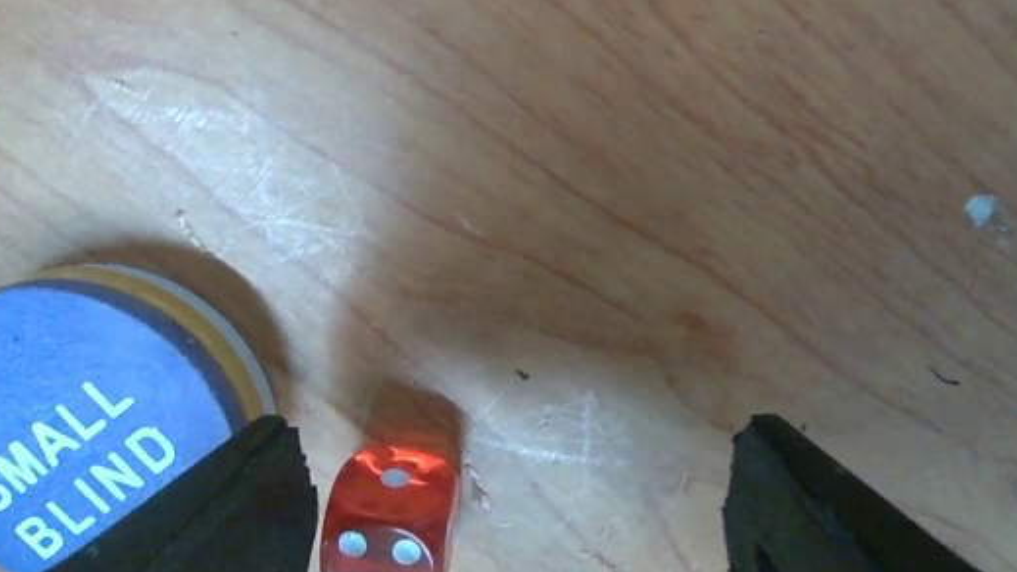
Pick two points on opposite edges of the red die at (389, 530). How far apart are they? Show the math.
Physical size ≈ 1.6 cm
Opposite edges: (326, 521), (450, 540)
Apparent size = √((450 - 326)² + (540 - 521)²) = 125 px
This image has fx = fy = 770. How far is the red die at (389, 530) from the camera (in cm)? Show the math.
Distance = focal length × physical size / apparent size = 770 × 1.6 / 125 = 9.9 cm
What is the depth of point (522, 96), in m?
0.095
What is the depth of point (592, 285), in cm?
10.0
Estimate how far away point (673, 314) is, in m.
0.100
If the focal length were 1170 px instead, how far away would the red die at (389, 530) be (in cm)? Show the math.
Distance = focal length × physical size / apparent size = 1170 × 1.6 / 125 = 15.0 cm
